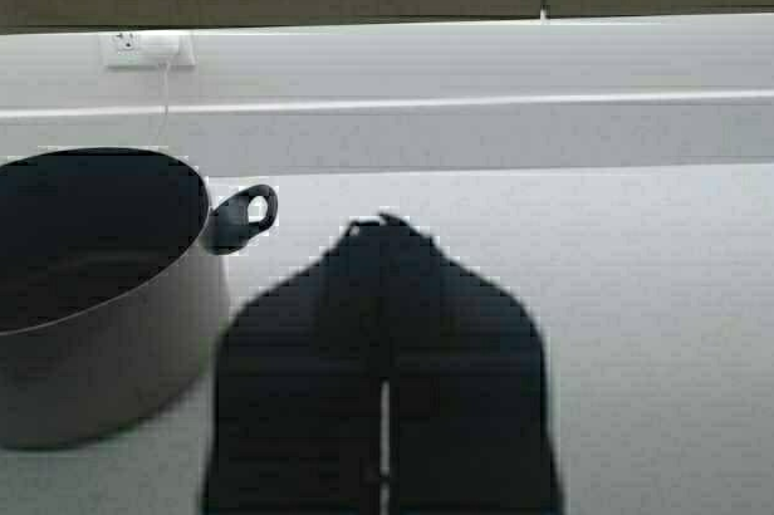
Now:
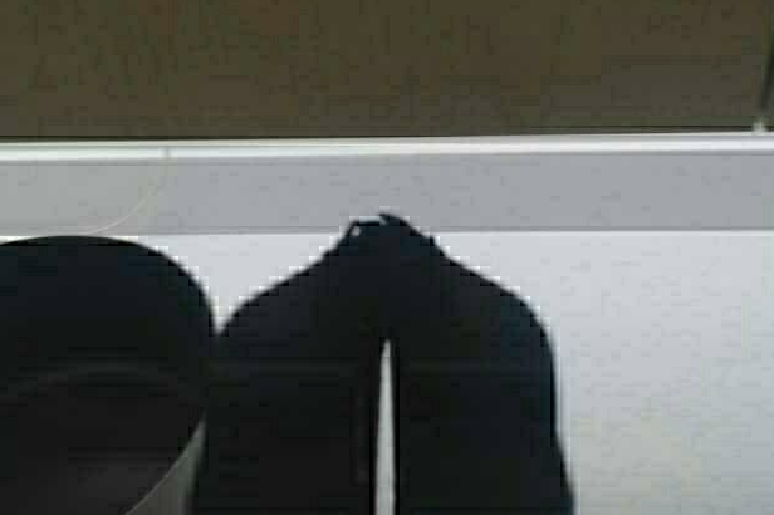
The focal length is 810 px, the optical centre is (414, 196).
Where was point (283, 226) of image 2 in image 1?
[277, 168]
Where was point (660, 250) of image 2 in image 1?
[560, 176]
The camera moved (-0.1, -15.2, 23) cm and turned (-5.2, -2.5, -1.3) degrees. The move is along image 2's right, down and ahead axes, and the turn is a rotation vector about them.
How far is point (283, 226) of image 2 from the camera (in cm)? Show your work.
Match in image 1: (277, 168)
Lens distortion: small
With the camera's turn undone = (277, 168) rotated by (5.2, 2.5, 1.3) degrees = (314, 92)
Disparity in y = 92 - 226 = -134 px
Pixels from centre = 92 - 196 = -104 px
Depth = (focal length * move down - pixels from centre * move ahead) / disparity = (810 * (-15.2) - (-104) * 23) / (-134) = (-12312 - (-2392)) / (-134) = -9920 / (-134) = 74.0 cm
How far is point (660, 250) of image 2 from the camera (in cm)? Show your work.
Match in image 1: (560, 176)
Lens distortion: small
With the camera's turn undone = (560, 176) rotated by (5.2, 2.5, 1.3) degrees = (599, 105)
Disparity in y = 105 - 250 = -145 px
Pixels from centre = 105 - 196 = -91 px
Depth = (focal length * move down - pixels from centre * move ahead) / disparity = (810 * (-15.2) - (-91) * 23) / (-145) = (-12312 - (-2093)) / (-145) = -10219 / (-145) = 70.5 cm
